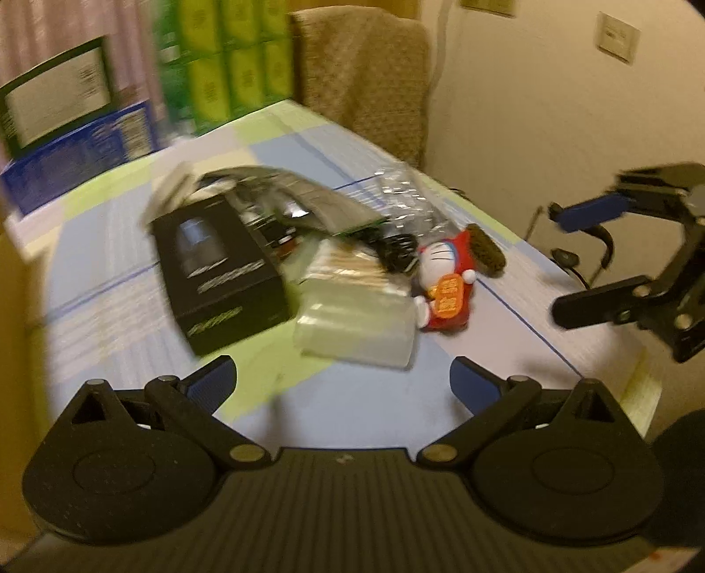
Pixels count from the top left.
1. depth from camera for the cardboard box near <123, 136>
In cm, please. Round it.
~38 cm
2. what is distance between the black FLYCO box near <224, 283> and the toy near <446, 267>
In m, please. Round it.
~0.15 m
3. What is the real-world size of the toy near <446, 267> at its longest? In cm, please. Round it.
~7 cm
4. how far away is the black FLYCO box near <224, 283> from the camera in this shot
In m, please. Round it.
~0.21 m
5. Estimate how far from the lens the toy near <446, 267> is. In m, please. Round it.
~0.22 m
